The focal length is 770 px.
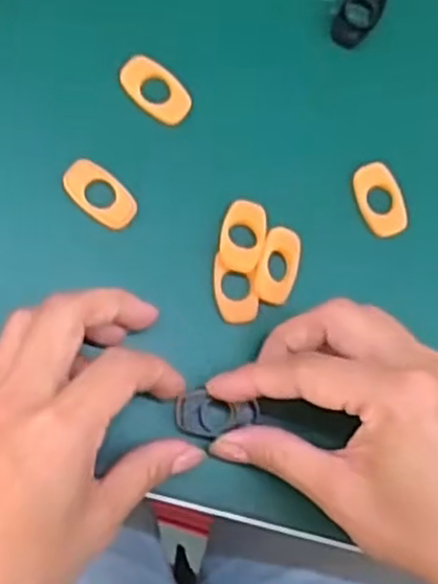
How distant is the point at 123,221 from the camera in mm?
331

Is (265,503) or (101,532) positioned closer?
(101,532)

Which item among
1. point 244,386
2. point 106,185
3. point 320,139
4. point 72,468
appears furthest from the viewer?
point 320,139

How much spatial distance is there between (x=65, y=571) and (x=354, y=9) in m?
0.28

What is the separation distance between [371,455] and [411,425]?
22 mm

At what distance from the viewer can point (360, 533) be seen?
27.9 cm

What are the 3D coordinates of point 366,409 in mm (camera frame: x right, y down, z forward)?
(51, 42, 273)

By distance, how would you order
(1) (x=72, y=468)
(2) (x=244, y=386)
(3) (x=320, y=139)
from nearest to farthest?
(1) (x=72, y=468)
(2) (x=244, y=386)
(3) (x=320, y=139)

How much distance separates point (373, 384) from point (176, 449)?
3.35 inches

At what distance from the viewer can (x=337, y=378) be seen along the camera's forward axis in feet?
0.92

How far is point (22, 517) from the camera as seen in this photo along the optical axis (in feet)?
0.81

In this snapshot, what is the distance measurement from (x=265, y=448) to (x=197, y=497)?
44mm

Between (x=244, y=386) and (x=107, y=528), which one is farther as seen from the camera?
(x=244, y=386)

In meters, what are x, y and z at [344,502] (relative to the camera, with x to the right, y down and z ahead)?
(0.046, 0.078, 0.282)

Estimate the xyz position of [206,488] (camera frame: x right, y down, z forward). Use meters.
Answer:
(-0.005, 0.085, 0.328)

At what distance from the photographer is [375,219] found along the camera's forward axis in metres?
0.36

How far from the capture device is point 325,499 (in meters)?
0.29

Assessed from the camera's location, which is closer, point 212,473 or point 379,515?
point 379,515

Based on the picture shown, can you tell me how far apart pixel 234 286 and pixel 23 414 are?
0.12 meters

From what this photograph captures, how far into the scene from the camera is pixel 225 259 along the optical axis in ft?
1.10

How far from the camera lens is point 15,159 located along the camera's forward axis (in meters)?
0.34

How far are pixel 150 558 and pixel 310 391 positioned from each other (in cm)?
27.3

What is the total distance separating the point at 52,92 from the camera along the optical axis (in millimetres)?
339
